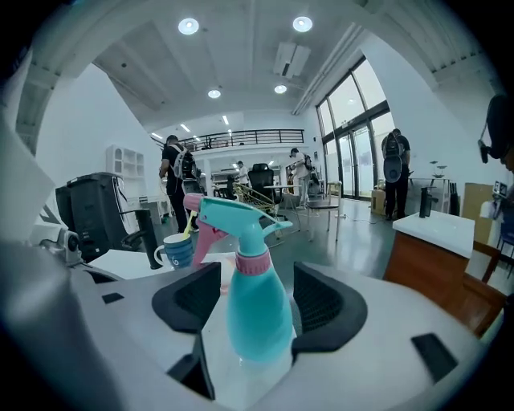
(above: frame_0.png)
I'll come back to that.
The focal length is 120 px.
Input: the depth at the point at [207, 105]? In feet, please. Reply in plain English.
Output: The camera is 13.6 feet from the point at [207, 105].
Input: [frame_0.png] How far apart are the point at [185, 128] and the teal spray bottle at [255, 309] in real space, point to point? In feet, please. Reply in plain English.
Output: Around 22.3 feet, point to point.
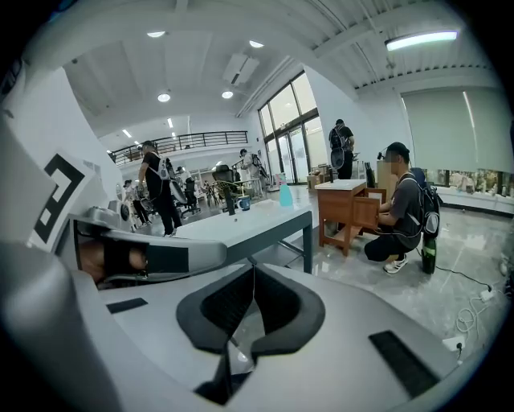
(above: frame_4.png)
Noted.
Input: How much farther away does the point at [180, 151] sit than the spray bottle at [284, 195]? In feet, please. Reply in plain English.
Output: by 13.5 feet
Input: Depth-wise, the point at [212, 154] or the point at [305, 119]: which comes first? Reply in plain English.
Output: Should be the point at [305, 119].
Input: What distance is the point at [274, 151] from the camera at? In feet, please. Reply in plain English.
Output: Estimated at 17.6 feet.
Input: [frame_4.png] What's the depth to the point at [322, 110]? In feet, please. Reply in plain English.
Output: Its depth is about 9.1 feet.
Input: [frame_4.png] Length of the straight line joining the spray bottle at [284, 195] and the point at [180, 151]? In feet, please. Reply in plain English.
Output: Straight line: 19.7 feet.
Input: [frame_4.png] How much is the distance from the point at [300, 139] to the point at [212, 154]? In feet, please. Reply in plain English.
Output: It comes to 13.3 feet.
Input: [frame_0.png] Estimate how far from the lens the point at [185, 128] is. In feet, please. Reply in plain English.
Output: 15.6 feet, roughly.
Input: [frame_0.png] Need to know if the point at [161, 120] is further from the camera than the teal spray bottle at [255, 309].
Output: yes
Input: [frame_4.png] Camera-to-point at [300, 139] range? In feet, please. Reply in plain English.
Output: Its depth is about 13.5 feet.
